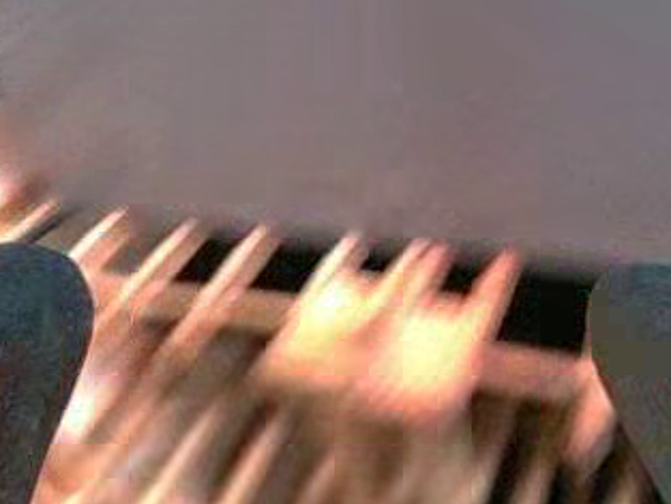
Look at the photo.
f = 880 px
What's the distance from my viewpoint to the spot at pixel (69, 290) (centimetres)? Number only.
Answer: 9.5
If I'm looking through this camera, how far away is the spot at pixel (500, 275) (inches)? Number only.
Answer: 13.5
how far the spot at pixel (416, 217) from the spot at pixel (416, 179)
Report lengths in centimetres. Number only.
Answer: 1.9
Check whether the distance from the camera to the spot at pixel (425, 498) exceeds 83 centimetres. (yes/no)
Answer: no
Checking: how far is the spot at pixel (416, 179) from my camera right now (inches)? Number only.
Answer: 13.5
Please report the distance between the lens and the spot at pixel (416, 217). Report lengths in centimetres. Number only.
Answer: 35.5
